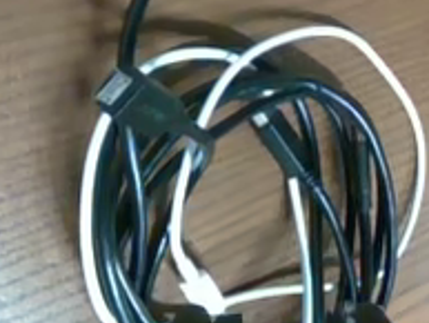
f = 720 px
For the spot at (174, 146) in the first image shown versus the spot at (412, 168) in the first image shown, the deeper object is the spot at (412, 168) in the first image shown.
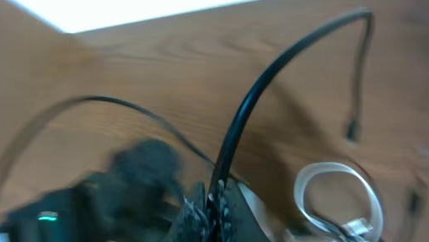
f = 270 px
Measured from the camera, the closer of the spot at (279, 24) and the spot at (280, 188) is the spot at (280, 188).
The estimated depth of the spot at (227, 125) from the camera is 53.0 cm.
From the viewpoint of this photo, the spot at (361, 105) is 42.5 cm away.
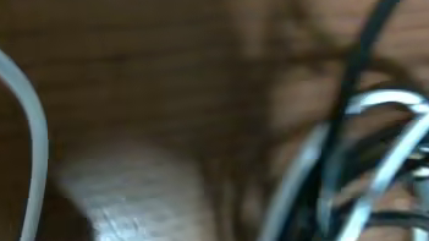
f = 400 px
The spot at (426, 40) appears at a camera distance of 13.2 cm.
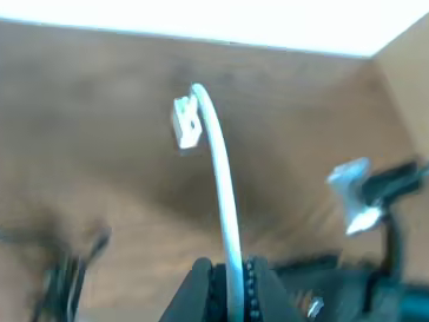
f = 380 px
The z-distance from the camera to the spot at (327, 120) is 67.4 cm.
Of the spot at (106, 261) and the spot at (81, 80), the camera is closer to the spot at (106, 261).
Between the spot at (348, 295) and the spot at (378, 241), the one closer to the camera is the spot at (348, 295).
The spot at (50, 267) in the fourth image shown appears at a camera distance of 37.4 cm.
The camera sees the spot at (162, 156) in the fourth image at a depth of 48.0 cm.
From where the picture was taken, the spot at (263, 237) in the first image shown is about 26.3 cm away.
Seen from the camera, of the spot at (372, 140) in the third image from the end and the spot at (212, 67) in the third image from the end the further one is the spot at (212, 67) in the third image from the end.
